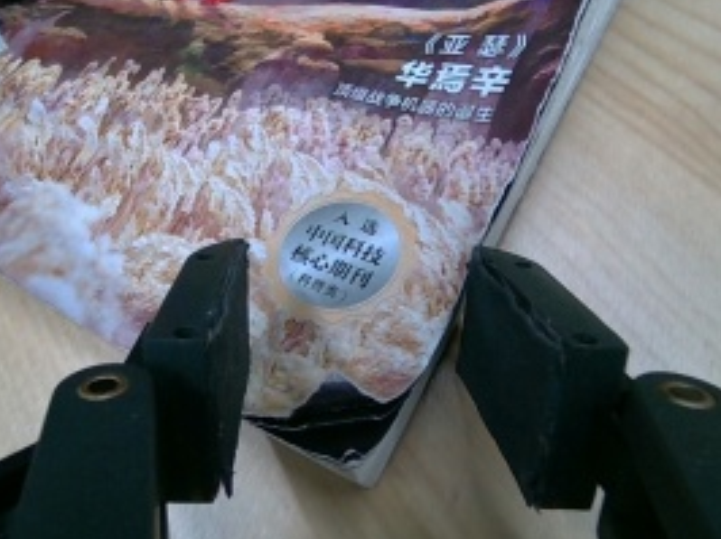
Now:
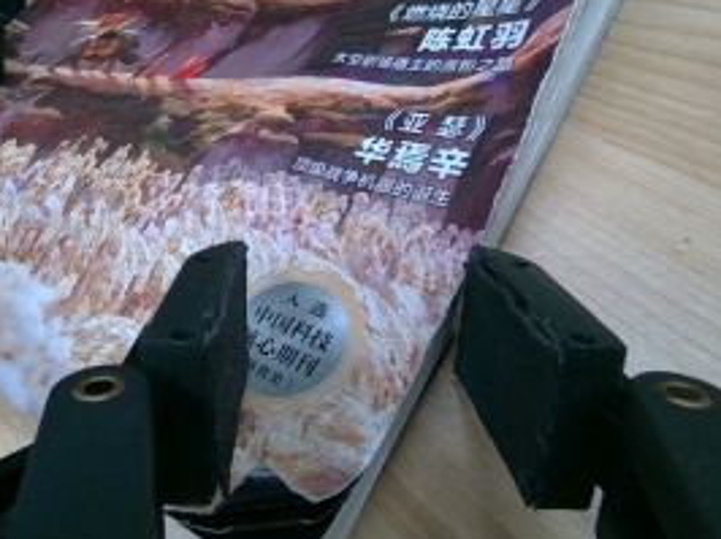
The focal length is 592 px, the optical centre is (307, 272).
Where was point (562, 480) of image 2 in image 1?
on the gripper
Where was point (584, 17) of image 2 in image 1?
out of view
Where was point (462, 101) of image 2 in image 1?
moved
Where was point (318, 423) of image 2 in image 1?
moved
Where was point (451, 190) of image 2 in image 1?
moved
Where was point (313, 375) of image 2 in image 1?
moved
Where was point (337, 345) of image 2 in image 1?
moved
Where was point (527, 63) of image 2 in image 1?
moved
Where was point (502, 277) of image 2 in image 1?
on the gripper
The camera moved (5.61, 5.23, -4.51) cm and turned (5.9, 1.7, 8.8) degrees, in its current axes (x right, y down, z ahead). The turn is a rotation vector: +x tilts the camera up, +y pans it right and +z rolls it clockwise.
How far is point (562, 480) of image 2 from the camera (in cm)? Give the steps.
In image 1: it moves with the camera, so can't triangulate
Estimated depth ≈ 7.1 cm
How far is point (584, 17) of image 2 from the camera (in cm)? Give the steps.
In image 1: out of view, so can't triangulate
Estimated depth ≈ 11.9 cm
